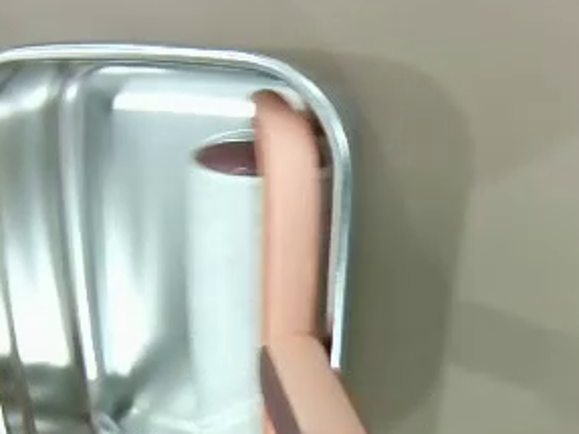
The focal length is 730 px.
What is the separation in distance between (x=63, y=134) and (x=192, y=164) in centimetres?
5.1

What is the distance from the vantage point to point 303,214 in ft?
0.63

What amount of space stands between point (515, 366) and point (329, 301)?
0.08m

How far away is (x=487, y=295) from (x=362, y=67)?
0.09 m

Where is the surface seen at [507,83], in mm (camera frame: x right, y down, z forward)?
(66, -42, 216)

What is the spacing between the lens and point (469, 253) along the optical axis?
0.24 m

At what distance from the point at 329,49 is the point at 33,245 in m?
0.13

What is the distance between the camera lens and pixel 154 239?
0.27m

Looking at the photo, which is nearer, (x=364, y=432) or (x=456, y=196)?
(x=364, y=432)

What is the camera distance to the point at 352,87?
23.2 cm

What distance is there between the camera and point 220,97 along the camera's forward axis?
246mm

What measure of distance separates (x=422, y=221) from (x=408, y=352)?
49 millimetres

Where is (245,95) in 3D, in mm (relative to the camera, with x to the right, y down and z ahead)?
(-15, -41, 243)

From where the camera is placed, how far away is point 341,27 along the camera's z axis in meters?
0.23

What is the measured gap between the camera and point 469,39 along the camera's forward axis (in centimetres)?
21.5

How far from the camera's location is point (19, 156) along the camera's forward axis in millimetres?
242

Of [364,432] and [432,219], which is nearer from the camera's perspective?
[364,432]

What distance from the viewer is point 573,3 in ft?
0.66

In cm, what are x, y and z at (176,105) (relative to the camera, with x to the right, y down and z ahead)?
(-4.0, -3.9, 25.2)

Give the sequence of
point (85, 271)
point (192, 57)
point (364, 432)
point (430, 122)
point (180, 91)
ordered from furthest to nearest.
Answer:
point (85, 271)
point (180, 91)
point (430, 122)
point (192, 57)
point (364, 432)

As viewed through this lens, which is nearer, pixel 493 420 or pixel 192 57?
pixel 192 57

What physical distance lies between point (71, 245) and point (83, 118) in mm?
49

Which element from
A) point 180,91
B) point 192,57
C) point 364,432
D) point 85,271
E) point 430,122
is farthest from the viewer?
point 85,271
